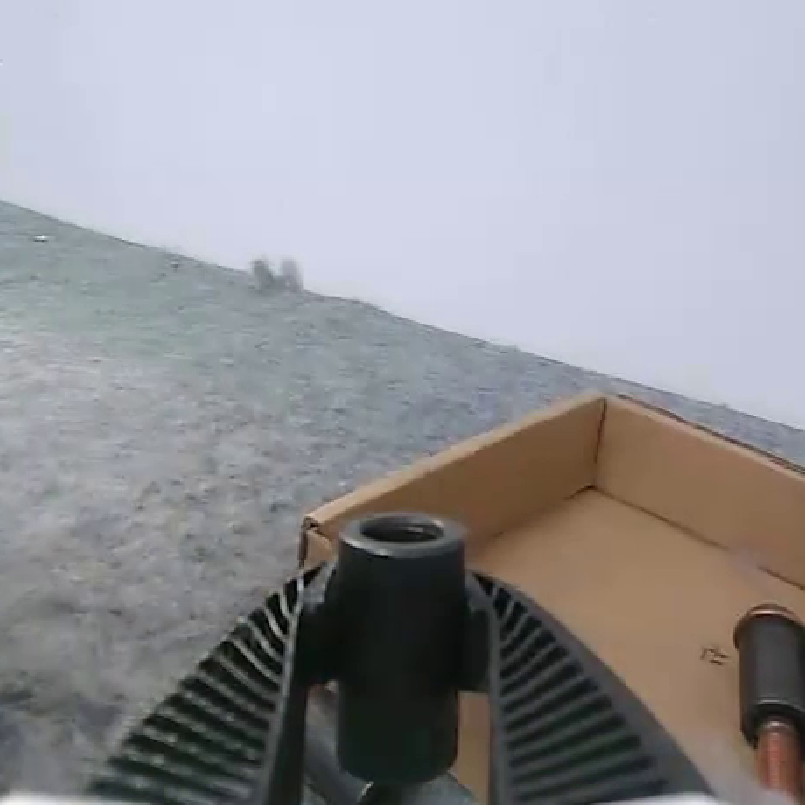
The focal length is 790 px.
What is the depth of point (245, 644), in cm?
10.2
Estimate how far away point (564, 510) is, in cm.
30.0
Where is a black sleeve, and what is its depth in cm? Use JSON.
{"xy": [392, 672], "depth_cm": 11.7}
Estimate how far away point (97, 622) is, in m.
0.223
